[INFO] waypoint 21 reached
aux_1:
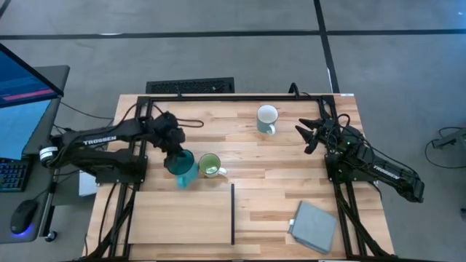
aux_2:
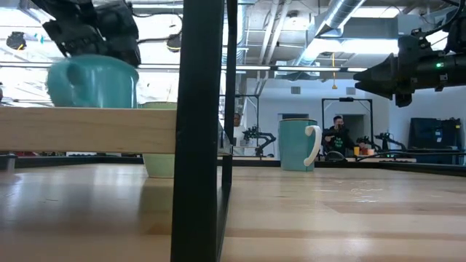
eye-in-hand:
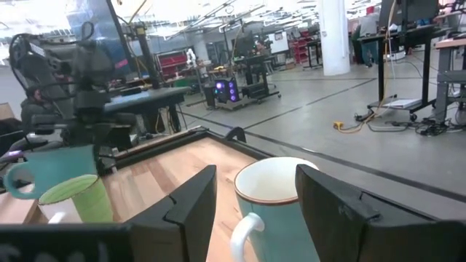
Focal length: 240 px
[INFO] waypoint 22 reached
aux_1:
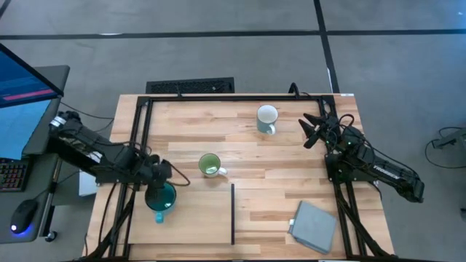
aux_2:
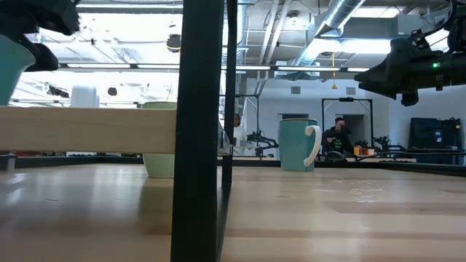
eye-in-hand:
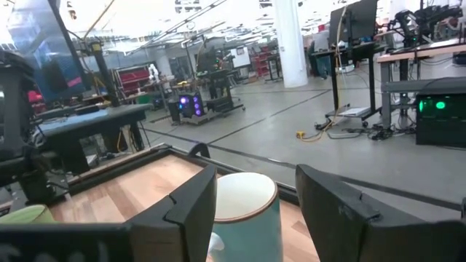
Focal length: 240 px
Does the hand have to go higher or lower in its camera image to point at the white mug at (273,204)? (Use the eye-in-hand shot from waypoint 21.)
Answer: Camera frame says down.
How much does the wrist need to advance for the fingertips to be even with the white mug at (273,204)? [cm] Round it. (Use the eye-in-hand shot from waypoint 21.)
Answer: Roughly 8 centimetres.
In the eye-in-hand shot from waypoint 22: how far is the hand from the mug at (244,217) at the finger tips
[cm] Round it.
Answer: 12 centimetres in a straight line.
